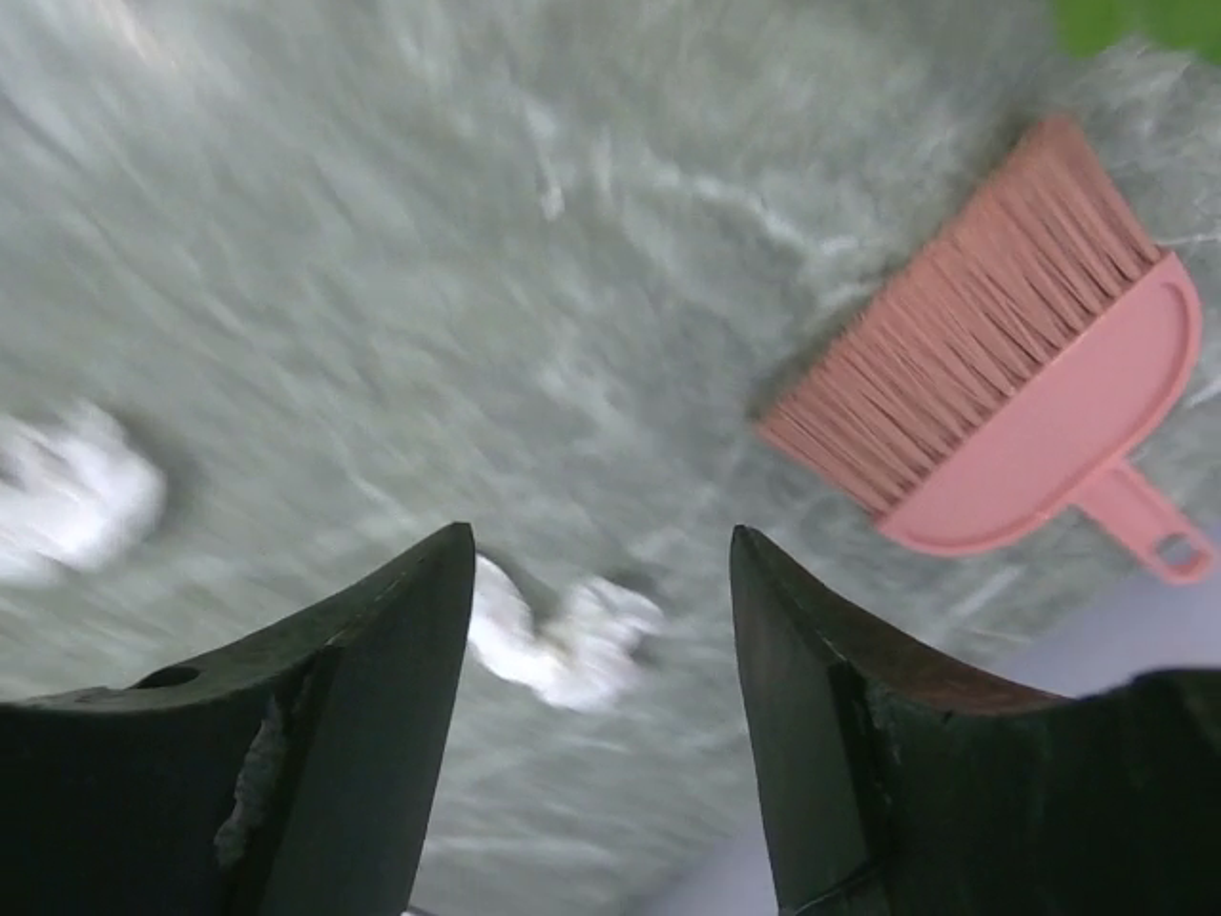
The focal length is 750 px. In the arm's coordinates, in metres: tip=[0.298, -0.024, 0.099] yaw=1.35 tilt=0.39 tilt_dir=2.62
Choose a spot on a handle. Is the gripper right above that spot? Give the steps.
Handle: pixel (1120, 500)
Where the gripper would land: (574, 373)
Gap right in the picture: about 0.196 m
Gap up in the picture: about -0.057 m
Picture right, in the arm's axes = (cos(yaw), sin(yaw)) = (cos(1.35), sin(1.35)) = (0.219, 0.976)
Picture up, in the arm's axes = (-sin(yaw), cos(yaw)) = (-0.976, 0.219)
Move = gap right * picture right + gap up * picture up = 0.196 * (0.219, 0.976) + (-0.057) * (-0.976, 0.219) = (0.099, 0.179) m
Target = tip + move = (0.298, -0.024) + (0.099, 0.179) = (0.397, 0.155) m
Length of the move = sqrt(0.099^2 + 0.179^2) = 0.205 m
Lined up (within 0.02 m)? 0.205 >= 0.02, so no
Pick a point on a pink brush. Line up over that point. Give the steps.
Pink brush: pixel (985, 401)
Where the gripper would land: (574, 373)
Gap right in the picture: about 0.130 m
Gap up in the picture: about -0.012 m
Picture right, in the arm's axes = (cos(yaw), sin(yaw)) = (cos(1.35), sin(1.35)) = (0.219, 0.976)
Picture up, in the arm's axes = (-sin(yaw), cos(yaw)) = (-0.976, 0.219)
Move = gap right * picture right + gap up * picture up = 0.130 * (0.219, 0.976) + (-0.012) * (-0.976, 0.219) = (0.040, 0.124) m
Target = tip + move = (0.298, -0.024) + (0.040, 0.124) = (0.338, 0.100) m
Length of the move = sqrt(0.040^2 + 0.124^2) = 0.130 m
Lined up to begin with (within 0.02 m)? 0.130 >= 0.02, so no
